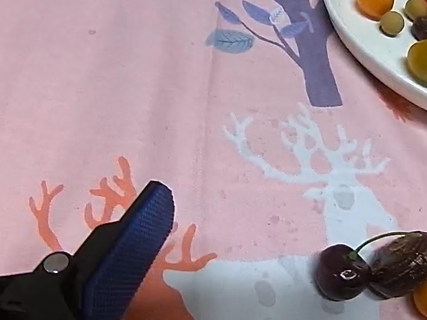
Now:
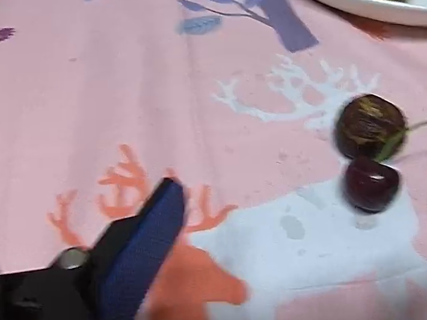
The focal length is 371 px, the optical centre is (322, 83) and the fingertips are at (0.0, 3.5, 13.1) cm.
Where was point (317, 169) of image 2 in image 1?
[303, 242]
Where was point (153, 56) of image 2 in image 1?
[174, 61]
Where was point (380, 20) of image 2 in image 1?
[408, 99]
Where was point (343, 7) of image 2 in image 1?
[376, 74]
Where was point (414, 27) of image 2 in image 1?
out of view
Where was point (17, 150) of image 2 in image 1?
[11, 116]
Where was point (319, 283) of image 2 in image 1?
out of view
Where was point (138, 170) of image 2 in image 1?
[130, 189]
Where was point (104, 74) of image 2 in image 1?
[120, 63]
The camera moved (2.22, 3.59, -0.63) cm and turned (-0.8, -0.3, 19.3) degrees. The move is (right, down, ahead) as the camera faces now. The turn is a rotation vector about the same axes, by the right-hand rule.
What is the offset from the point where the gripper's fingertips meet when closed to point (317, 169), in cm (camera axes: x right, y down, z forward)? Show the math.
In image 1: (303, 242)
Lens distortion: too large to triangulate
Depth by eye ~ 19.6 cm
Right of the camera ~ -0.3 cm
Down from the camera ~ 4.7 cm
Offset = (right, down, depth) - fingertips = (-0.3, 4.7, 19.6) - (0.0, 3.5, 13.1) = (-0.3, 1.2, 6.5) cm
Between the fingers? no
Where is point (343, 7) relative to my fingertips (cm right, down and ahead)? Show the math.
In image 1: (376, 74)
Lens distortion: small
Without the rotation = (376, 74) rotated by (0.8, 0.3, -19.3) degrees = (371, 51)
Shift in y = 51 - 7 = 44 px
Pixels from centre = 51 - 83 = -32 px
Depth = (focal length * move down - pixels from centre * move ahead) / shift = (371 * 3.59 - (-32) * (-0.63)) / 44 = (1331.89 - 20.16) / 44 = 1311.73 / 44 = 29.8 cm
Right of the camera = (x - centre x) * depth / focal length = (343 - 322) * 29.8 / 371 = 1.7 cm
Down from the camera = (y - centre y) * depth / focal length = (7 - 83) * 29.8 / 371 = -6.1 cm
Offset = (right, down, depth) - fingertips = (1.7, -6.1, 29.8) - (0.0, 3.5, 13.1) = (1.7, -9.6, 16.7) cm
Between the fingers? no
